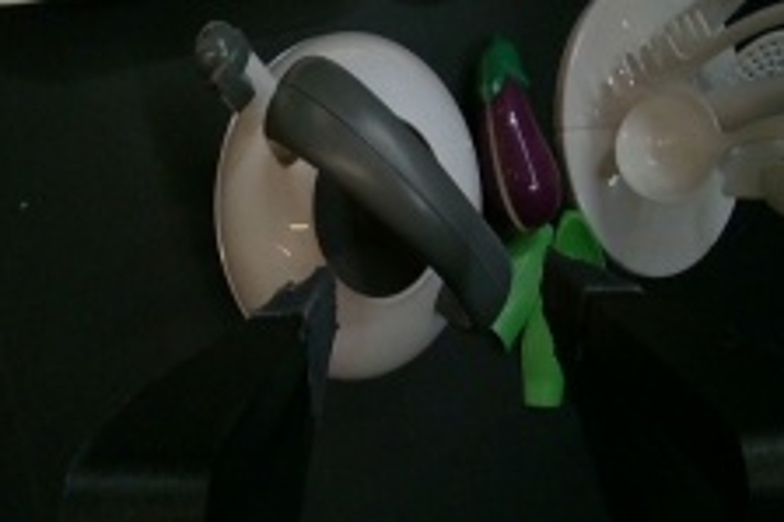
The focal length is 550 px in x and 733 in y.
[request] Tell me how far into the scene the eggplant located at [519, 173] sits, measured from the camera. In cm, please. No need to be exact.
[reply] 29
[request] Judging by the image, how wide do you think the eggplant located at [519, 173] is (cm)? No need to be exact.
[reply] 3
